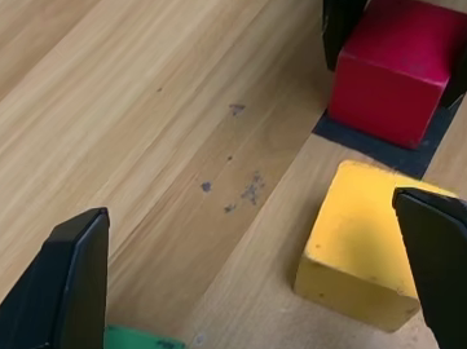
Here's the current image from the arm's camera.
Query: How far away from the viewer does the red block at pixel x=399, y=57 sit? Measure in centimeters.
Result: Roughly 18.6 centimeters from the viewpoint.
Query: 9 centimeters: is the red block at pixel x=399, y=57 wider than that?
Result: No
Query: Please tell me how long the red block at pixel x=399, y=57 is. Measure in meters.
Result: Looks like 0.054 meters.
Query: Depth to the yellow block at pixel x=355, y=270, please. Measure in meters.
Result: I'd say 0.151 meters.
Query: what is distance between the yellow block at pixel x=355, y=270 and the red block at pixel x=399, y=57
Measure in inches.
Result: About 3.4 inches, straight-line.
